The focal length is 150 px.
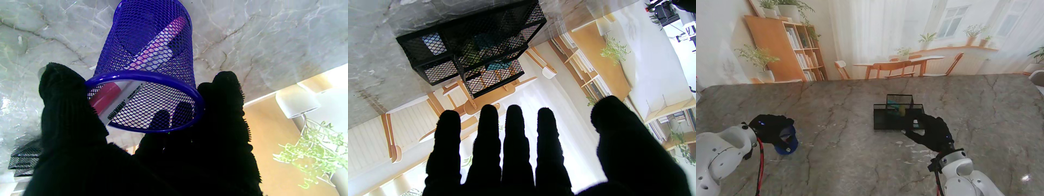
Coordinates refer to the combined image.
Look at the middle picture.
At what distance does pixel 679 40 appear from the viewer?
200.3cm

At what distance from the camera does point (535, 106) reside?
500 mm

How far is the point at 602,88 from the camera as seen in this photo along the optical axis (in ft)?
1.892

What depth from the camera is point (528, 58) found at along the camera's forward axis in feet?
1.815

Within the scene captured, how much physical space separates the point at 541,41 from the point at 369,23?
48.9cm

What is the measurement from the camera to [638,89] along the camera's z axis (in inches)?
26.25

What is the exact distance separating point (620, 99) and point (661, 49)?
1.458ft

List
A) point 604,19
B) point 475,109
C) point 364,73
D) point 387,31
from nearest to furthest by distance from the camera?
point 387,31 < point 364,73 < point 475,109 < point 604,19

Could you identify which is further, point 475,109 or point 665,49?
point 665,49

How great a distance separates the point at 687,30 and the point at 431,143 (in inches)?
121.69

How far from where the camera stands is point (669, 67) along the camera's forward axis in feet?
2.446

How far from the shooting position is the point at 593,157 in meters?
0.491

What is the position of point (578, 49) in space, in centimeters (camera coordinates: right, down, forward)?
(24.5, -20.1, 60.5)

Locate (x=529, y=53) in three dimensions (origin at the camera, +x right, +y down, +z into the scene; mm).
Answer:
(42, -171, 560)

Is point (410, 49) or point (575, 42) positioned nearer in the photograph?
point (410, 49)

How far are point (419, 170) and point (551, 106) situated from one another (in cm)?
44.5

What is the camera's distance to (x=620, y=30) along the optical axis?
2.282 feet
